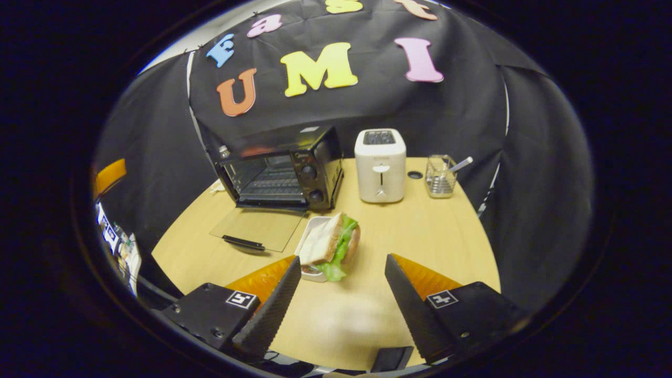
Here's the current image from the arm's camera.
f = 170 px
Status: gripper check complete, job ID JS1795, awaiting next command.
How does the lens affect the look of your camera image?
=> Strong fisheye distortion with dark edges
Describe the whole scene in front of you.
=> A light wooden table holds a black toaster oven with its door open, a white toaster, a clear container with a utensil in it, and a sandwich with lettuce on a tray. Behind the table hangs a black cloth with colorful letters on it. The two jaws of your gripper, with orange parts and square markers, reach in from the bottom of the view.
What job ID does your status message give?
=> The job ID is JS1795.
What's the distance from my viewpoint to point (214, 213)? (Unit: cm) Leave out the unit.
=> 51.0
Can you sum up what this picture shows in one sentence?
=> It is a wide-angle view from a gripper facing a tabletop with kitchen appliances and a sandwich, in front of a black cloth backdrop.
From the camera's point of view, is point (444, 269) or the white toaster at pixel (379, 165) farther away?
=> white toaster at pixel (379, 165)
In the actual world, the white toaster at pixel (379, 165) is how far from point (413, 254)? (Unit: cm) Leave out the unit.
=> 23.0
